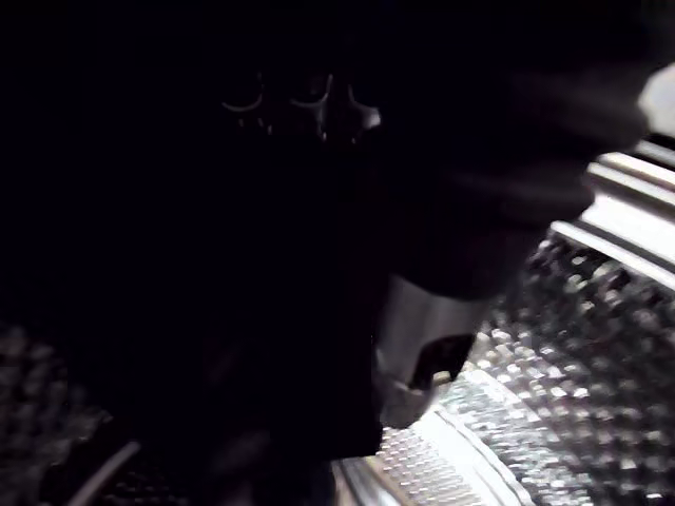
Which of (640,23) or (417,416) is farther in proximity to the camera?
(417,416)

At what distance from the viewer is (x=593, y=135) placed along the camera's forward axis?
3.38 inches

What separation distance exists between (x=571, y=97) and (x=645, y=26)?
2.4 centimetres

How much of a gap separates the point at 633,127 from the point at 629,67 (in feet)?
0.07

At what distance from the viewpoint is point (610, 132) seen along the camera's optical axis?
0.08 meters

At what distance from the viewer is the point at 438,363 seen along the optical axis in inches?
4.27

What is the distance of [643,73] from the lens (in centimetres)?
7.3

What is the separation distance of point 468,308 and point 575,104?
2.65 inches

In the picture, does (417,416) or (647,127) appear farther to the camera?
(417,416)

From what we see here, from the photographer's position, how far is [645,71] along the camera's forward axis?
0.237ft

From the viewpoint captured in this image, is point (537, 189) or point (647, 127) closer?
point (647, 127)

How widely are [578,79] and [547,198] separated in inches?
1.35

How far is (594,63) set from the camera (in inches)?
3.52

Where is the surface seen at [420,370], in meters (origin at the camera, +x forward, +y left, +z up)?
(0.109, -0.026, -0.037)

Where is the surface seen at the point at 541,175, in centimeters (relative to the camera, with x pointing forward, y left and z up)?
(10.1, -6.3, 2.7)

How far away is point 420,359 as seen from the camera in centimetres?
10.8

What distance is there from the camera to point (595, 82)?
0.298 feet

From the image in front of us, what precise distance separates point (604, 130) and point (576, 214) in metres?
0.02

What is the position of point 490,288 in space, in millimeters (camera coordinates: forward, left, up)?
(115, -53, -10)

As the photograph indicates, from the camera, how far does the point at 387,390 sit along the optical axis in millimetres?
127
